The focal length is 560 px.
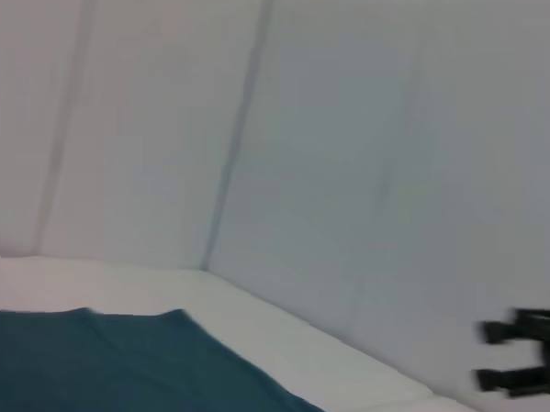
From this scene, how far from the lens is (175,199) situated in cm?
115.4

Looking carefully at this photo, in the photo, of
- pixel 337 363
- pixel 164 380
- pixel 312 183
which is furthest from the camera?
pixel 312 183

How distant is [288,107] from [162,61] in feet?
0.876

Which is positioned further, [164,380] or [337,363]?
[337,363]

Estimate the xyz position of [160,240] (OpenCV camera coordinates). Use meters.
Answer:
(-0.236, 0.072, 1.151)

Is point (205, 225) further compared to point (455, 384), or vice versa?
point (205, 225)

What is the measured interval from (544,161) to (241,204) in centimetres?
60.3

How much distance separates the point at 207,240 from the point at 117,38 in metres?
0.464

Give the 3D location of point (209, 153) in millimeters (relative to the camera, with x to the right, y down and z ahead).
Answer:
(-138, -111, 1189)

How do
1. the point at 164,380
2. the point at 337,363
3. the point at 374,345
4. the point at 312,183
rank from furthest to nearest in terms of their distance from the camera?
the point at 312,183 > the point at 374,345 > the point at 337,363 > the point at 164,380

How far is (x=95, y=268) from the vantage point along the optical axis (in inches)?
39.64

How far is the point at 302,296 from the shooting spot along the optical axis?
1.075 m

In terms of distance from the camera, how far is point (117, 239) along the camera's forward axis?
3.542 feet

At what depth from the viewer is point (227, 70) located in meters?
1.173

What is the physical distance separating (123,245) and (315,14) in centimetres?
60.0

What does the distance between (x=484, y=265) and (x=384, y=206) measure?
202mm

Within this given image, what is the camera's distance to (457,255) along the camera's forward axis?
887 millimetres

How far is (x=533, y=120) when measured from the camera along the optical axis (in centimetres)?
84.0

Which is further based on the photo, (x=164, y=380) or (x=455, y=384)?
(x=455, y=384)

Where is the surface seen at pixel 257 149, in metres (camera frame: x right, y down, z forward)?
(-0.037, -0.122, 1.193)

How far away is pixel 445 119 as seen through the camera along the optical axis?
932mm

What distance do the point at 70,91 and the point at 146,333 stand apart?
1.507 ft

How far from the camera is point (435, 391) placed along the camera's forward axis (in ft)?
2.858
